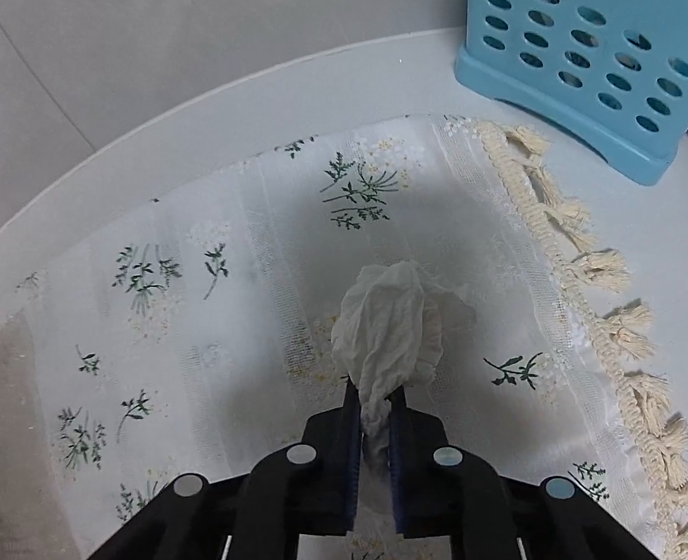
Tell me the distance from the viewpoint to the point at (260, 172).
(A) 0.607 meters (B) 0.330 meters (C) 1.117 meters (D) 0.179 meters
(D) 0.179 meters
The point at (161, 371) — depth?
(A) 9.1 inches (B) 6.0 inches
(B) 6.0 inches
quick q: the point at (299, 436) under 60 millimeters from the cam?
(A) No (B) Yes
(A) No
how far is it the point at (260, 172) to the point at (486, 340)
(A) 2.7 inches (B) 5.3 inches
(B) 5.3 inches
